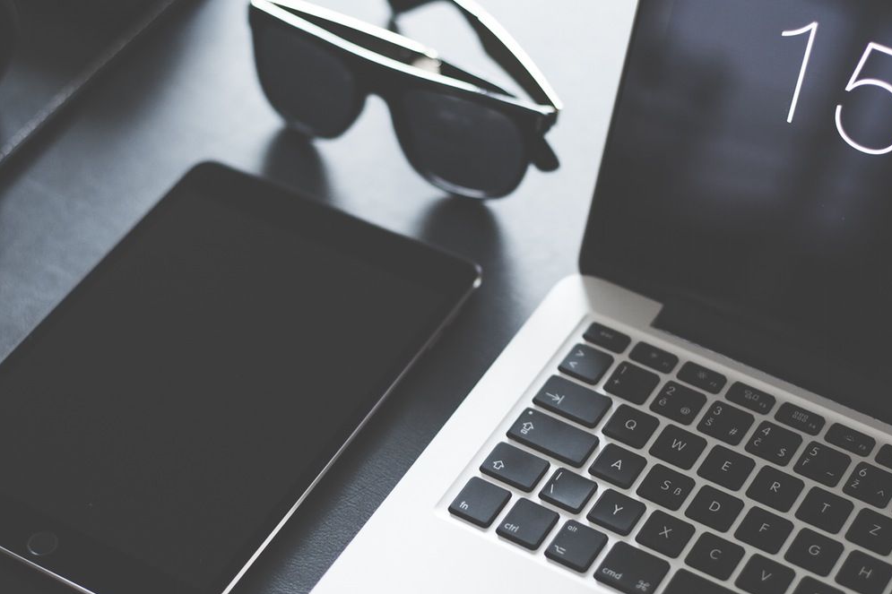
- How far from the camera would you say the tablet at <186, 393> is (meters)? Round it.
= 0.73
- Depth of the sunglasses lens at <462, 143> from the viewer (meters)? Round it.
= 0.79
- Next, the distance between the sunglasses lens at <462, 143> and the tablet at <186, 393>. (in meters) Round it.
= 0.15
- Estimate, in the real 3D scene, the distance from point <343, 342> to point <64, 572>. (in meters) Round it.
= 0.13
- Could you estimate how far point <196, 399> is from the camera (meters)? Round it.
= 0.73
- Depth reading at point <64, 572> (meters)? Round it.
= 0.69
- Say the depth of point <343, 342>. (in meters) Round it.
= 0.74
- What's the depth to point <311, 460> (meters)? Round it.
= 0.71
